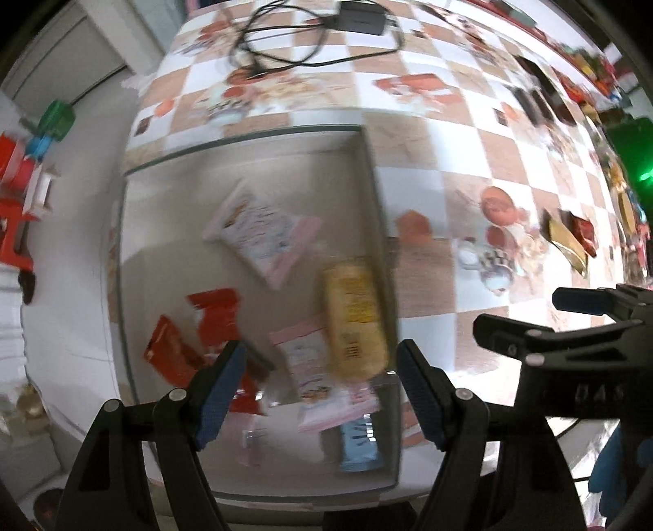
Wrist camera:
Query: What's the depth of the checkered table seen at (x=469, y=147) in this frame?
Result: That's 8 inches.
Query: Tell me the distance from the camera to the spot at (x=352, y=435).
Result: It's roughly 6 inches from the lens.
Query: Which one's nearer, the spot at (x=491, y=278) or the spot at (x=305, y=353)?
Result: Looks like the spot at (x=305, y=353).
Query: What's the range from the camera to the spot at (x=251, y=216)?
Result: I'd say 7 inches.
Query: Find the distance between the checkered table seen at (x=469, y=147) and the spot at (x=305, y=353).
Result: It comes to 10 inches.
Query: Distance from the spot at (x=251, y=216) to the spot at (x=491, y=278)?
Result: roughly 8 inches
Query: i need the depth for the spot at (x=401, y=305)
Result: 8 inches, roughly.
